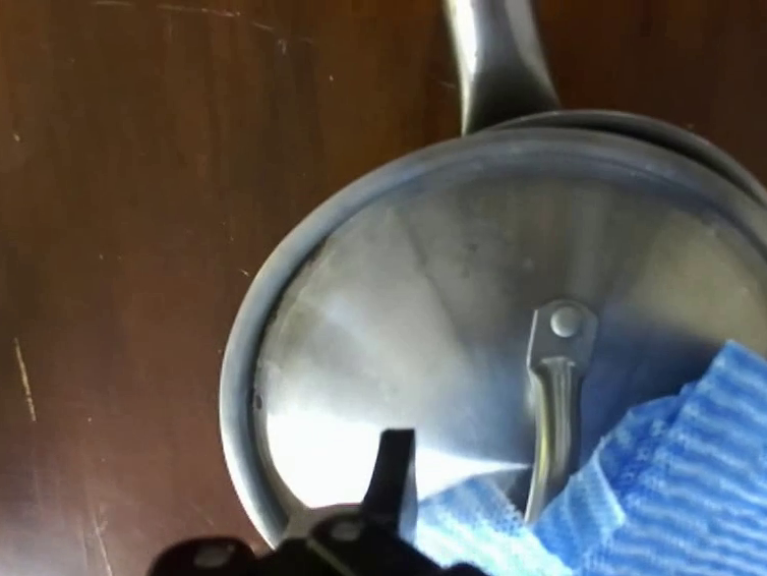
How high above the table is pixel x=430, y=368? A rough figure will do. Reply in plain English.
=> It's 4 in up.
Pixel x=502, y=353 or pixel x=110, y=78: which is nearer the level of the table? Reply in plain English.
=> Pixel x=110, y=78 is lower.
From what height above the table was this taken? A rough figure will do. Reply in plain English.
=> The camera is at 12 in.
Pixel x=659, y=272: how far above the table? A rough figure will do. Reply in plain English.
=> Its height is 4 in.
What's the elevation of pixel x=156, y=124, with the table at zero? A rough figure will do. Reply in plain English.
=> Its height is 0 in.
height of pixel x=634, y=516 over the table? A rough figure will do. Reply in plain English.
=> It's 6 in up.
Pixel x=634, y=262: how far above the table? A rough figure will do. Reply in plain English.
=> Its height is 4 in.
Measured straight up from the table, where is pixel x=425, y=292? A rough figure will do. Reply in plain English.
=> It's 4 in up.
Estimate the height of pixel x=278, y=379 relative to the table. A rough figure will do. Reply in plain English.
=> Its height is 3 in.
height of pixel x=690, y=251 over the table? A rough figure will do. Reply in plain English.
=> It's 4 in up.
